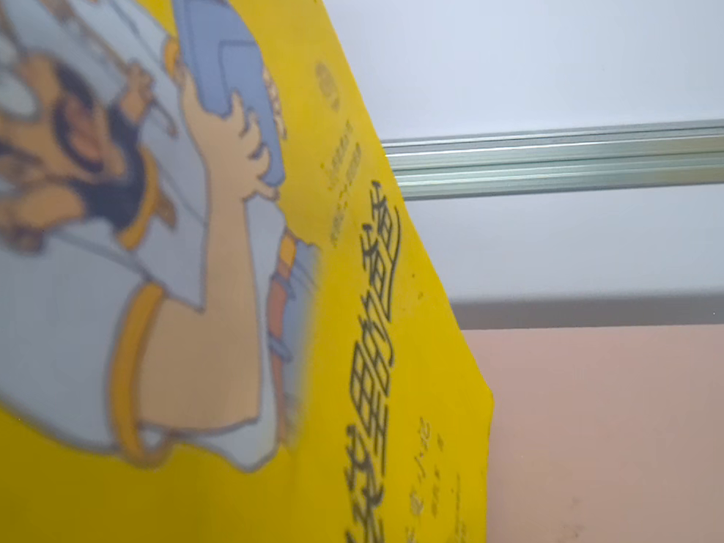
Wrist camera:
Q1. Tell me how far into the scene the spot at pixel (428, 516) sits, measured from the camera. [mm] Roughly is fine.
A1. About 95 millimetres.

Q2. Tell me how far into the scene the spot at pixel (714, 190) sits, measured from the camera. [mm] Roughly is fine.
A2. About 379 millimetres.

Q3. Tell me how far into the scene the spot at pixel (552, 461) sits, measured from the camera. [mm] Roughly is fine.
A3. About 151 millimetres.

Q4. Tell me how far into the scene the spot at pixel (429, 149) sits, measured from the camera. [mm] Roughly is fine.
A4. About 350 millimetres.

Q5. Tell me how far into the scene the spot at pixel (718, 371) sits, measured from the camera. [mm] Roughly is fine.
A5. About 181 millimetres.

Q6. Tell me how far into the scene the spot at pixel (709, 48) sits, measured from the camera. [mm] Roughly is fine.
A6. About 336 millimetres.

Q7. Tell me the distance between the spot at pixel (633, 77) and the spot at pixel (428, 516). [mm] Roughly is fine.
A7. About 337 millimetres.

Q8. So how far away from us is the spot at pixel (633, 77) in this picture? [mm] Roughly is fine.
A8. About 342 millimetres.

